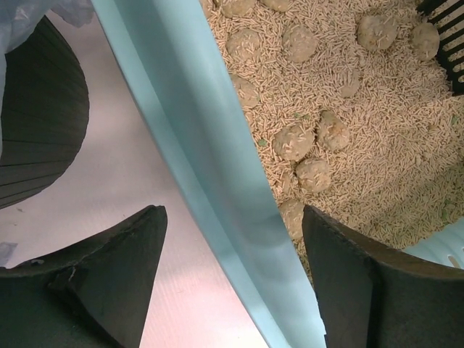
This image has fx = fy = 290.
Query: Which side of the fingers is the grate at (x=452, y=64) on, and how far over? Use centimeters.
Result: 21.5 cm right.
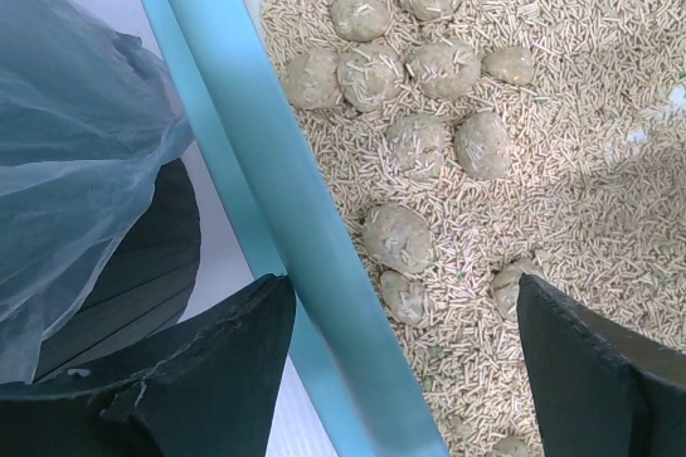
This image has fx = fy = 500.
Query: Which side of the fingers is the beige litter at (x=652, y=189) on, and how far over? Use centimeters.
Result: 13.4 cm right.
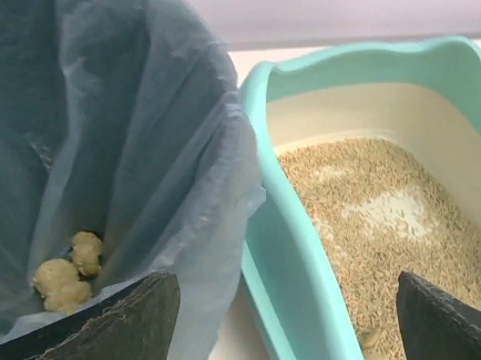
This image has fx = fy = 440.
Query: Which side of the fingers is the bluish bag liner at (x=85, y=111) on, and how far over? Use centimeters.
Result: 12.5 cm left.
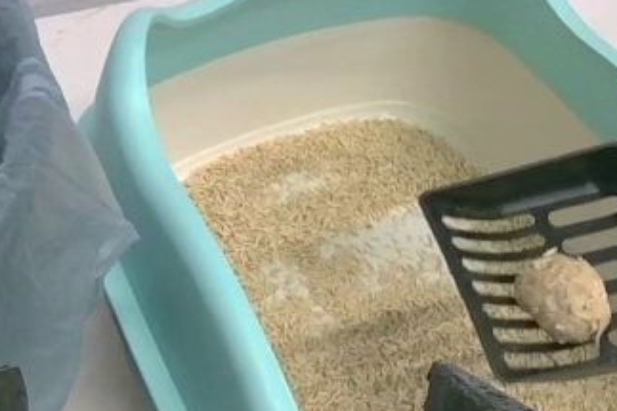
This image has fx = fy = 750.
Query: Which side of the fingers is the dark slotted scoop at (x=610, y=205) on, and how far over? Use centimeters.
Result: 17.4 cm right.
